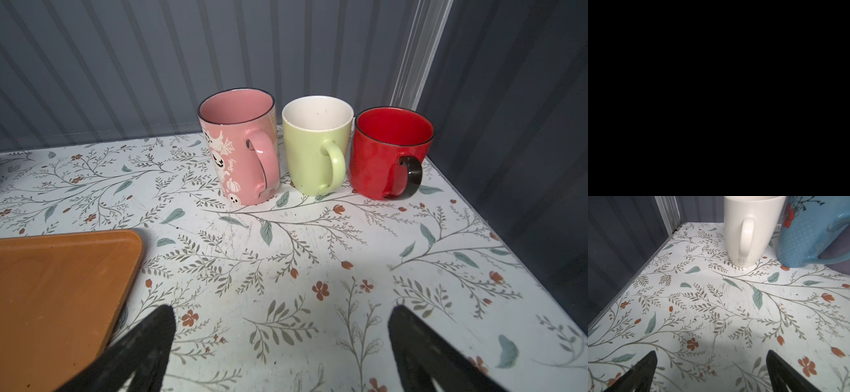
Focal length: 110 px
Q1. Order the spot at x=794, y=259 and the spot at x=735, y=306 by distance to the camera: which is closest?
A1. The spot at x=735, y=306

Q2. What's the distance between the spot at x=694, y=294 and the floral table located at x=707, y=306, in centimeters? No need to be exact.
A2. 3 centimetres

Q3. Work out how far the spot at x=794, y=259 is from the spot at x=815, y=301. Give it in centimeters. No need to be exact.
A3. 7 centimetres

